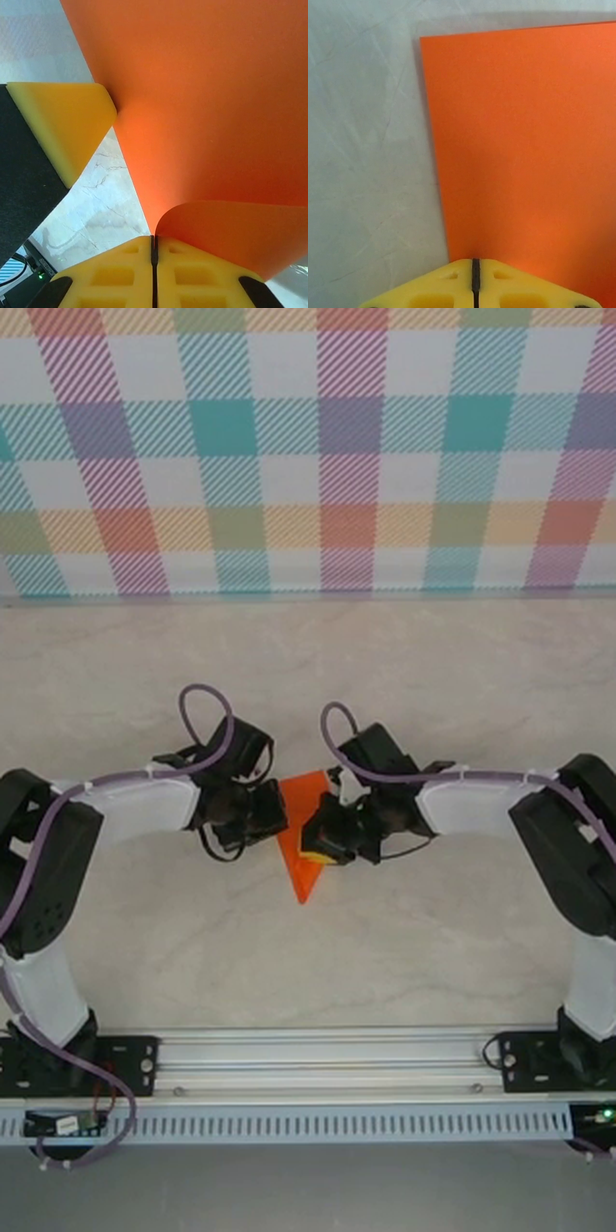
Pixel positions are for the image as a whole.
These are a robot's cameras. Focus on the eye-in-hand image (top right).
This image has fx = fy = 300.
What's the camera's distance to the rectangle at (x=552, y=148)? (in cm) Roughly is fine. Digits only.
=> 9
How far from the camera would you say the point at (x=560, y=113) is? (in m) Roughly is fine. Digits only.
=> 0.09
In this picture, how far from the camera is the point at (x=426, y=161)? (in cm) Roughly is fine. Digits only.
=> 8
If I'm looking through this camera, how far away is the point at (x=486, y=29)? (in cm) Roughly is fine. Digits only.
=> 8
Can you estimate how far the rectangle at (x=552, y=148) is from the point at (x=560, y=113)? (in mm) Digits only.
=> 11
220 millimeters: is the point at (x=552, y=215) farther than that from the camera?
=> no
